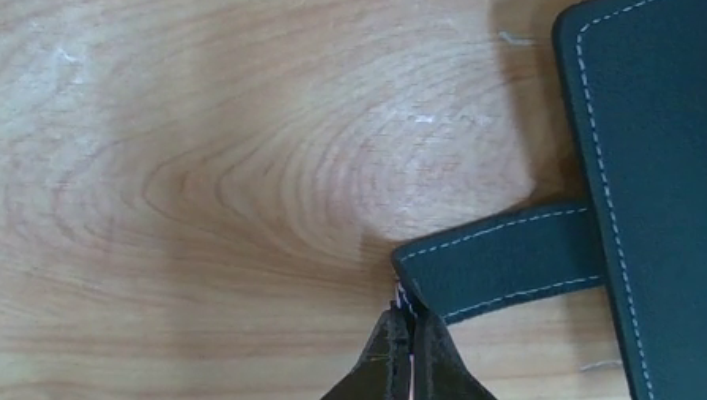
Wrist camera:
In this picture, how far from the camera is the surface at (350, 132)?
Looks like 14.2 cm.

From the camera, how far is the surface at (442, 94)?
14.4 cm or so.

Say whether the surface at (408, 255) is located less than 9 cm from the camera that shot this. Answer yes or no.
no

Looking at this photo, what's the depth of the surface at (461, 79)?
The camera is 14.3 cm from the surface at (461, 79).

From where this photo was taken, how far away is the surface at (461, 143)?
The camera is 14.7 cm from the surface at (461, 143).

